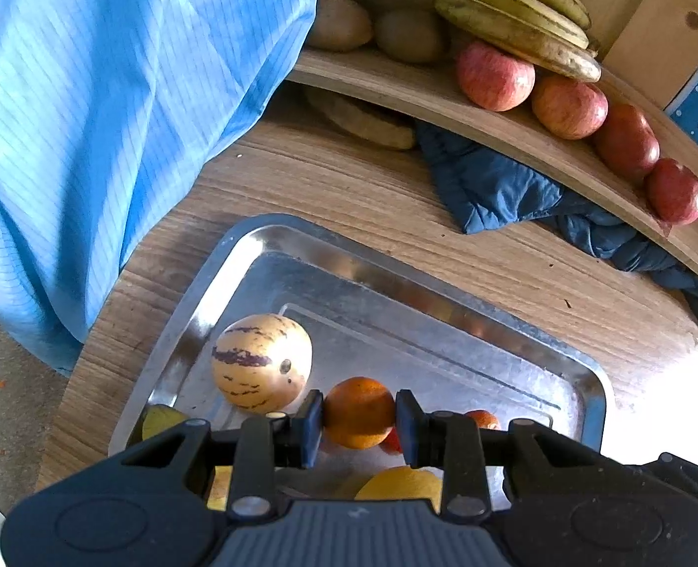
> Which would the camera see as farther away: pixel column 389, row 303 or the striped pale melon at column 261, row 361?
Pixel column 389, row 303.
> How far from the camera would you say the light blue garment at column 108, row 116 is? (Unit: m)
About 0.146 m.
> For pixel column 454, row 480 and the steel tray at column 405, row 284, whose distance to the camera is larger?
The steel tray at column 405, row 284.
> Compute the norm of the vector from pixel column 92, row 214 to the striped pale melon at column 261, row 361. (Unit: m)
About 0.132 m.
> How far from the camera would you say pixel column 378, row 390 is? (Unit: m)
About 0.138 m.
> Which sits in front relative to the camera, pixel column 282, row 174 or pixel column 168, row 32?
Pixel column 168, row 32.
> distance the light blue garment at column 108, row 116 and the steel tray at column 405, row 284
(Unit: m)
About 0.201 m.
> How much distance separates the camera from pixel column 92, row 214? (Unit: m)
About 0.170 m.
